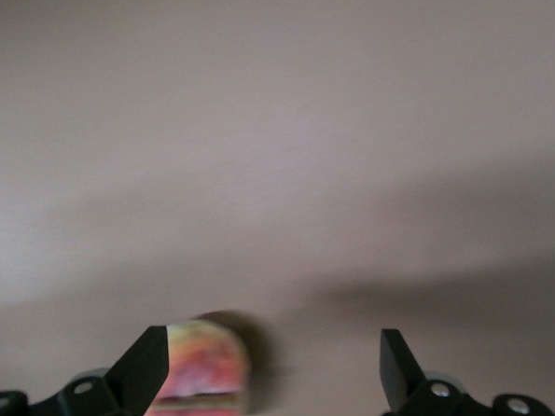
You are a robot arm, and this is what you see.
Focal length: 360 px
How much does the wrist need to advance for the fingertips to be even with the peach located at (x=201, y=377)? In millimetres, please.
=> about 51 millimetres
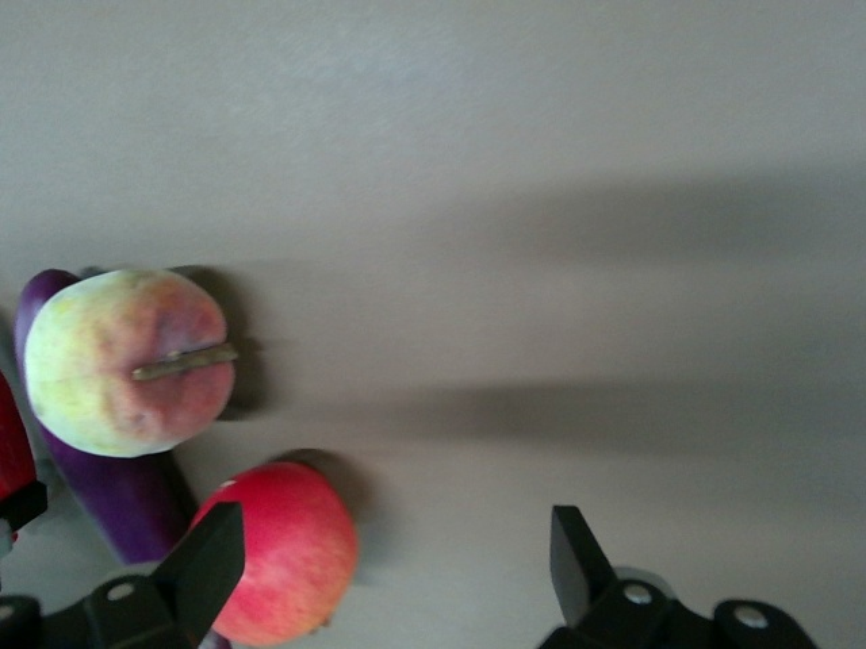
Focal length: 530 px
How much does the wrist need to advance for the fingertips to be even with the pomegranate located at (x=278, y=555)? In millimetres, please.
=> about 49 millimetres
